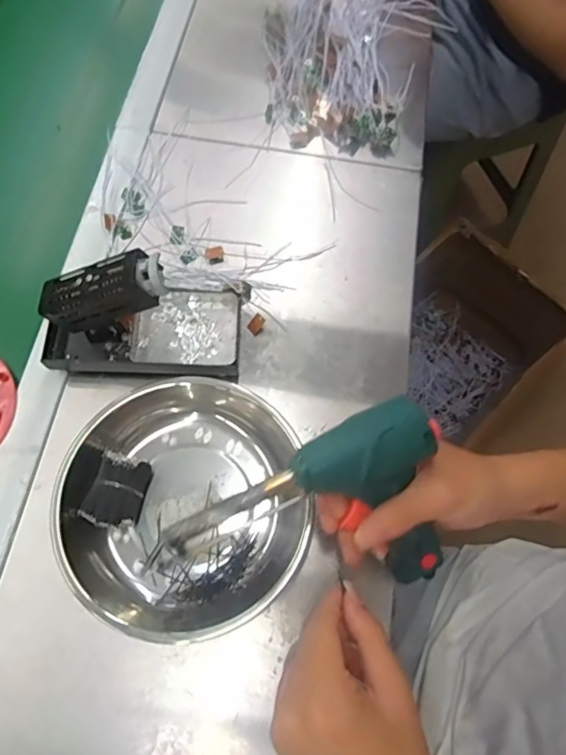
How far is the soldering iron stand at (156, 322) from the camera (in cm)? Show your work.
Edges: (37, 308), (240, 317)
True size: about 16.8 cm
Size in the image = sqrt((240 - 37)^2 + (317 - 308)^2) = 203 px
Focal length: about 520 px
Depth = focal length * true size / size in the image = 520 * 16.8 / 203 = 43.0 cm
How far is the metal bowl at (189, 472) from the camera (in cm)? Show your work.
Edges: (181, 377), (181, 642)
True size: about 20.7 cm
Size in the image = 642 - 377 = 265 px
Depth = focal length * true size / size in the image = 520 * 20.7 / 265 = 40.6 cm
